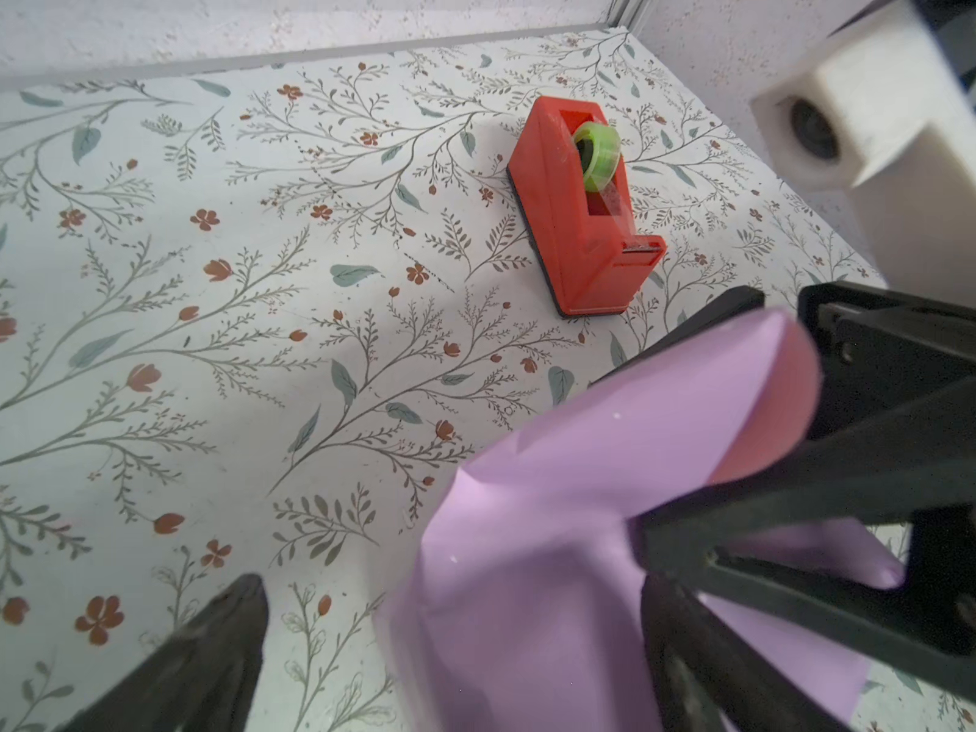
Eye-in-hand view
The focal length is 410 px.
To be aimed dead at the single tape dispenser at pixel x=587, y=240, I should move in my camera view up.
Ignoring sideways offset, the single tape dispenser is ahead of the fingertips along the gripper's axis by 215 millimeters.
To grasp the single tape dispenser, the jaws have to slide right.
